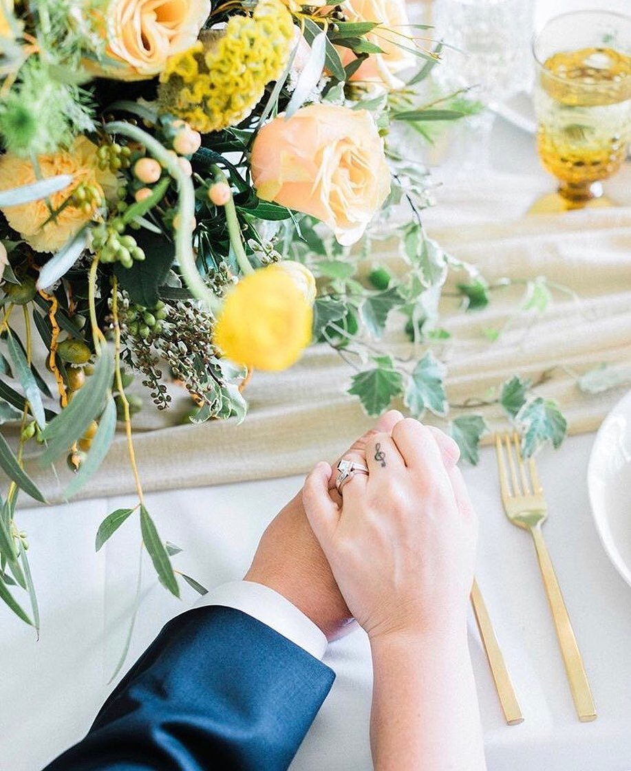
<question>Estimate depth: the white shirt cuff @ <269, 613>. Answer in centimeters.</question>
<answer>79.0 centimeters</answer>
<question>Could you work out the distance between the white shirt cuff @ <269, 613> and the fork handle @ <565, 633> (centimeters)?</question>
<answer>18.9 centimeters</answer>
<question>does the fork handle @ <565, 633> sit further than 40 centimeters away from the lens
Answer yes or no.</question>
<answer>yes</answer>
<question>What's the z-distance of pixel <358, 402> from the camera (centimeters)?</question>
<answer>97.5 centimeters</answer>
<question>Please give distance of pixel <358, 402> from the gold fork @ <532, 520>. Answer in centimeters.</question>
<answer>16.1 centimeters</answer>
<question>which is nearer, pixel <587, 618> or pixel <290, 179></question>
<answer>pixel <290, 179></answer>
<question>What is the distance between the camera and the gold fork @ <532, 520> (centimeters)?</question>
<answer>89.3 centimeters</answer>
